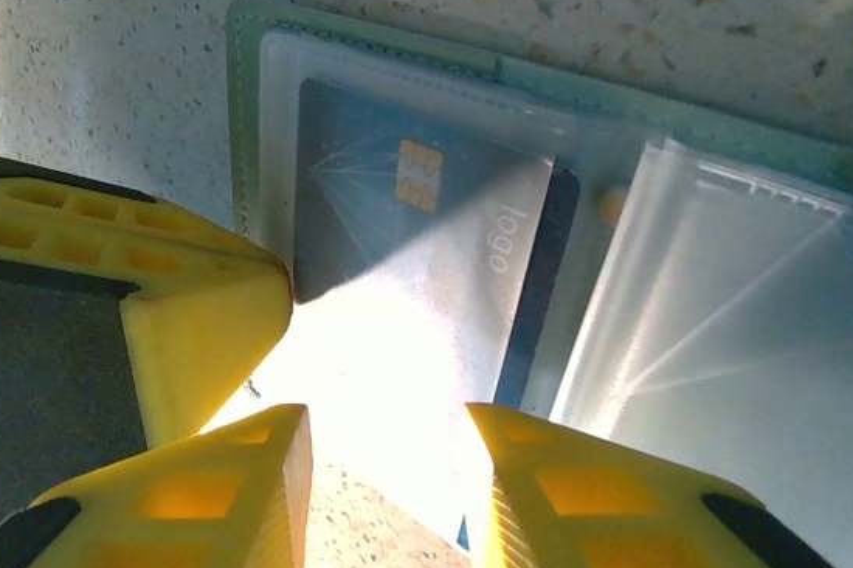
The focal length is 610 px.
Q: to point at the dark blue credit card at [405, 225] how must the gripper move in left right and up down
A: Right: 0.4 centimeters, then up: 2.3 centimeters
Q: how far till the fingertips are even with the dark blue credit card at [405, 225]
A: Approximately 2.4 centimeters
